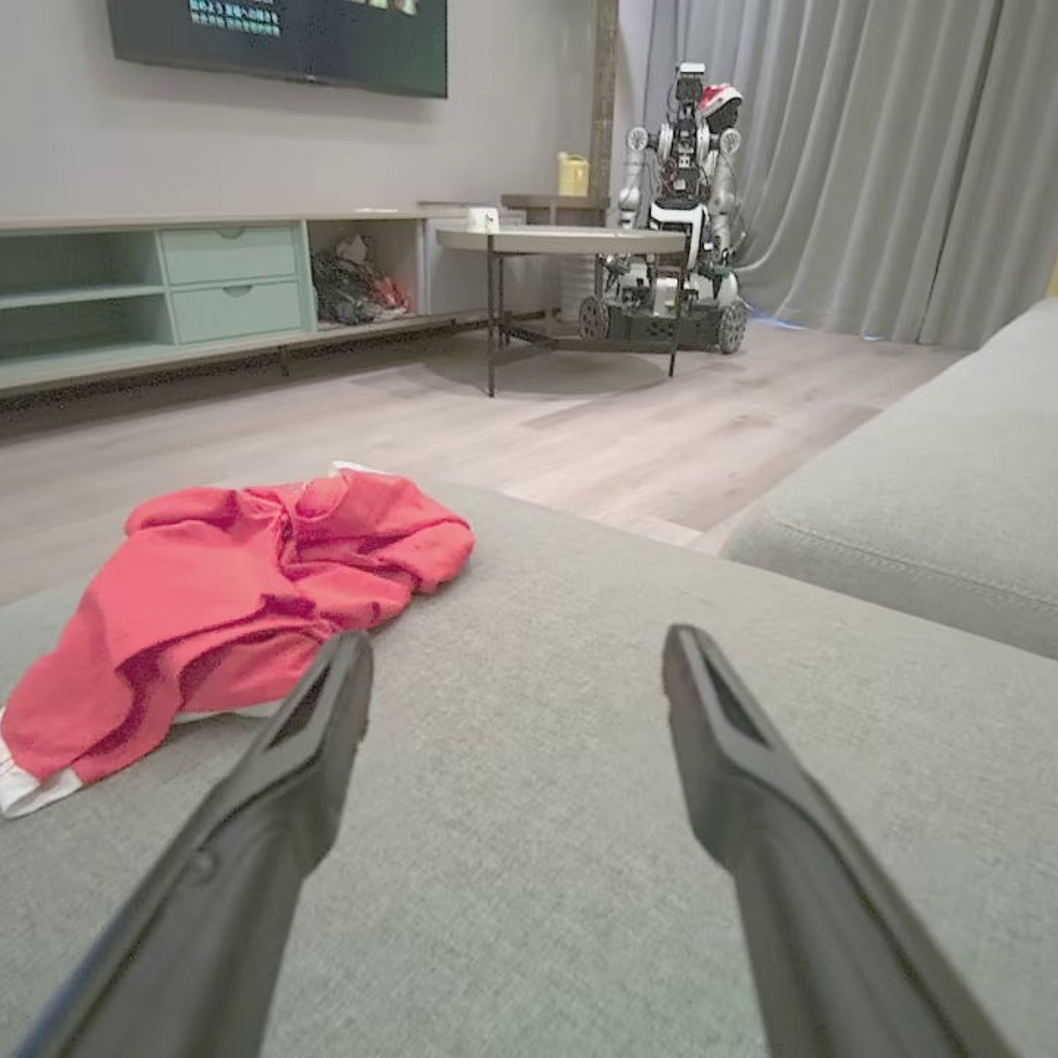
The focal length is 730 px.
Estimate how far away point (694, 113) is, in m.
2.590
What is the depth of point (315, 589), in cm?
33.7
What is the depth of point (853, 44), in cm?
304.2
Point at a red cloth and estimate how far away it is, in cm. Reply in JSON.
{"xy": [252, 570], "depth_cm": 33.3}
